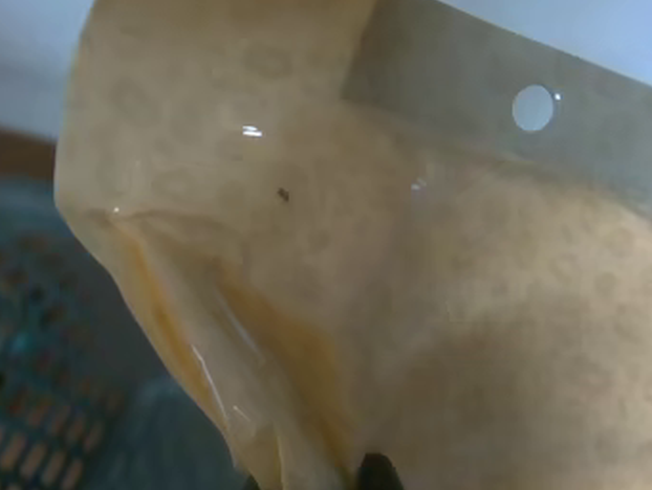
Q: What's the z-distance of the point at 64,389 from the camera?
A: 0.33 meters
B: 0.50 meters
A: B: 0.50 meters
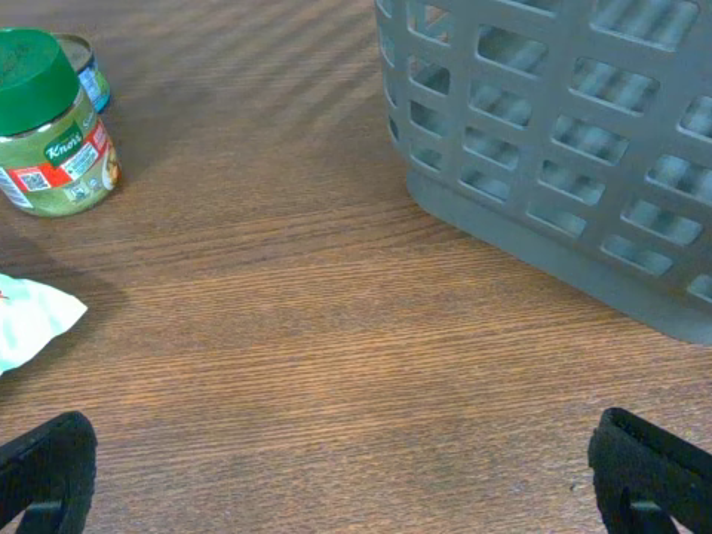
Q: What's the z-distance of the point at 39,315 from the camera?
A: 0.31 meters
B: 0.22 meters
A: B: 0.22 meters
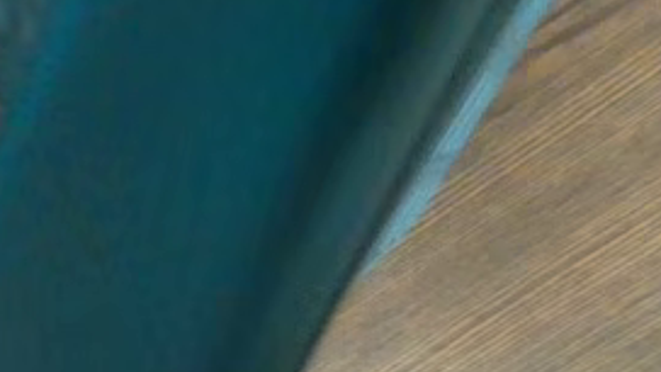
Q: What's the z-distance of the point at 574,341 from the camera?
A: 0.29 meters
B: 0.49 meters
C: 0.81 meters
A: A: 0.29 meters
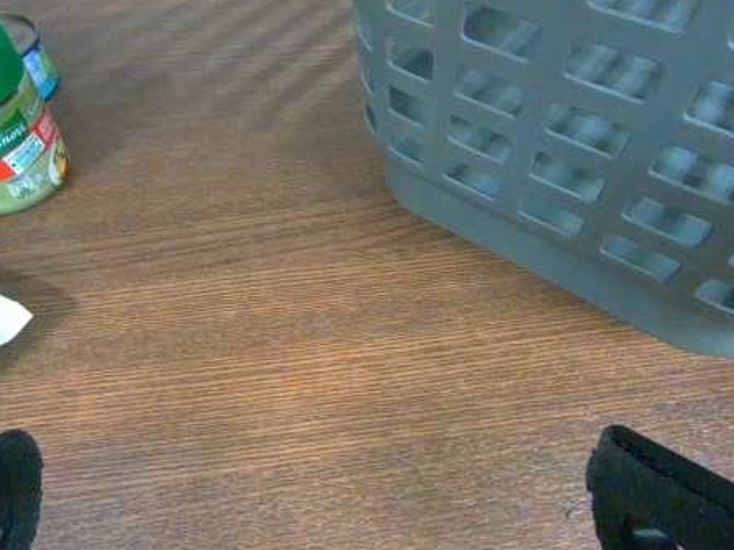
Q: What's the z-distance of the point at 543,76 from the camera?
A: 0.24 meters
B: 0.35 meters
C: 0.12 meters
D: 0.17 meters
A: D: 0.17 meters
